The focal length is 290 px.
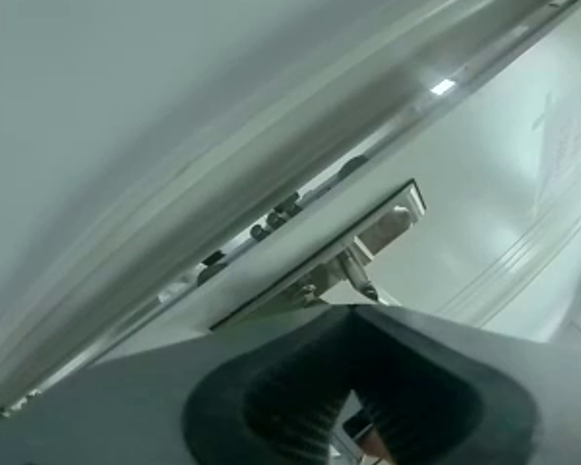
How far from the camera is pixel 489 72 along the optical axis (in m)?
0.286

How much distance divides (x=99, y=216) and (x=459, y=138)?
46.6 cm

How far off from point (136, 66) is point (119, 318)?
0.316 m

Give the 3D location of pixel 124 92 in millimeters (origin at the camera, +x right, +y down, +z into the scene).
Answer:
(-163, -125, 246)

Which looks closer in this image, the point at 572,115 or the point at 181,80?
the point at 181,80

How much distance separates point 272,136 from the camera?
295 millimetres

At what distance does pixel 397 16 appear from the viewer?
241 mm

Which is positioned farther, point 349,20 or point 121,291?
point 121,291

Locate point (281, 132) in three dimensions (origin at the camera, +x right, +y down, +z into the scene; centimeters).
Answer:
(-1.1, -10.3, 29.5)

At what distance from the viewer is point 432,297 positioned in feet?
2.103

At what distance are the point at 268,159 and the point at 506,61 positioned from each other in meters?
0.351

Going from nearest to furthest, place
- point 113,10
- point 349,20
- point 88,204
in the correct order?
1. point 113,10
2. point 349,20
3. point 88,204

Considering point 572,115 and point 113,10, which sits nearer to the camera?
point 113,10

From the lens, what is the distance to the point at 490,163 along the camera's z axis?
408mm

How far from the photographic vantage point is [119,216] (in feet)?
1.037

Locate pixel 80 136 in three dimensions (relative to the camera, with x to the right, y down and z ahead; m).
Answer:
(-0.216, -0.085, 0.261)

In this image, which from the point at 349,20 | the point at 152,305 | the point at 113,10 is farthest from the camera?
the point at 152,305

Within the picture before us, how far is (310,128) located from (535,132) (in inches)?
17.60

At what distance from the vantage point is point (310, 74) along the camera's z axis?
26.4 centimetres

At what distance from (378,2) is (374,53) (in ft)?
0.190

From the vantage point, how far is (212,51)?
241 millimetres

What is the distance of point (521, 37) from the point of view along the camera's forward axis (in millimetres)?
265

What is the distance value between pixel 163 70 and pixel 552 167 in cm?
78.5
